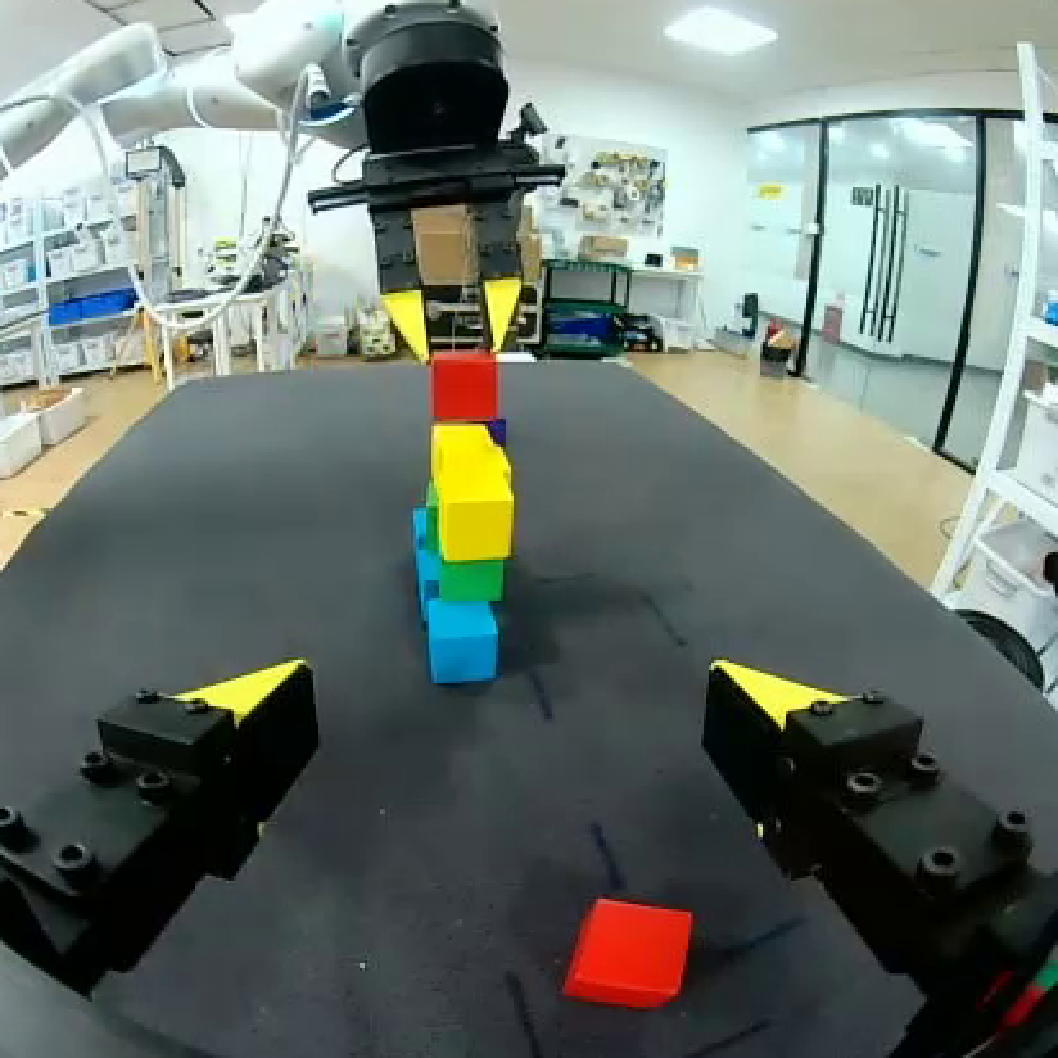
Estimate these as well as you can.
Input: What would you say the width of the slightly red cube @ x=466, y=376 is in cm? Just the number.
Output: 3.1
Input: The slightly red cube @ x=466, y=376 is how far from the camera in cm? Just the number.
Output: 25.5
